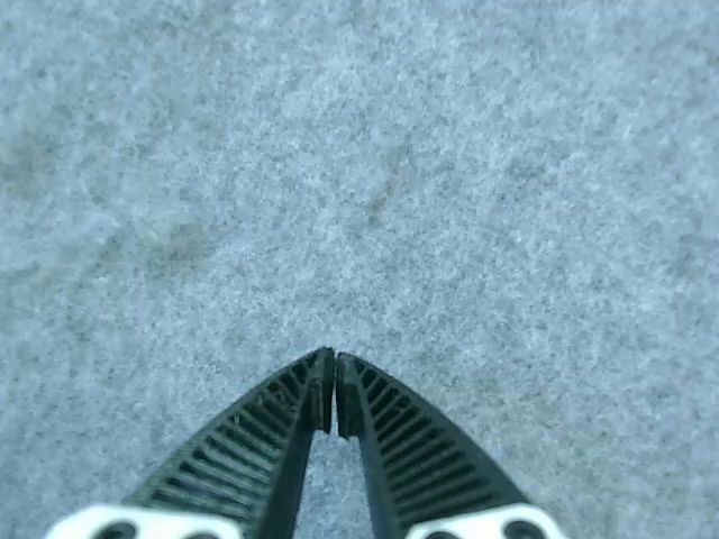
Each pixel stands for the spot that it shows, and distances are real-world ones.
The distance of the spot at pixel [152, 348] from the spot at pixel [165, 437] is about 2.4 centimeters.
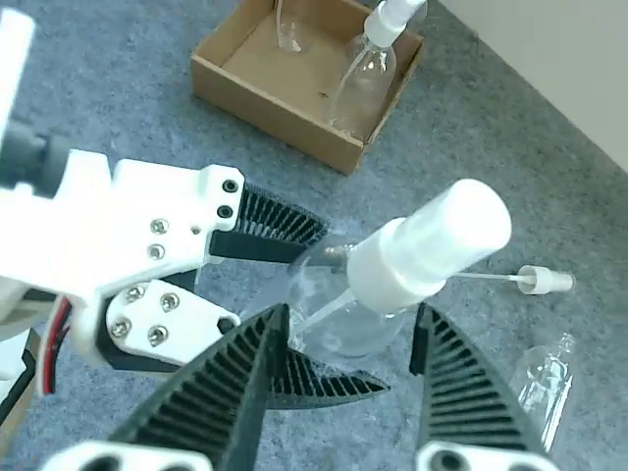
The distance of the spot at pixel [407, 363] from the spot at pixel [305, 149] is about 18.5 centimeters.
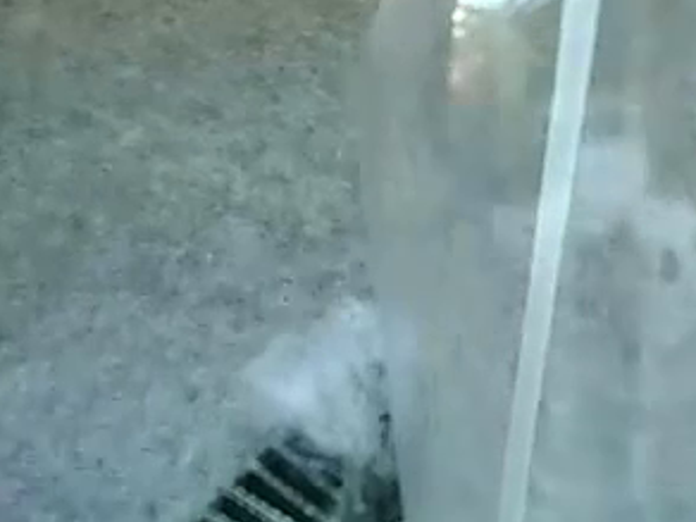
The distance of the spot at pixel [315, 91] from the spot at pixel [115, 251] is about 7.8 centimeters.
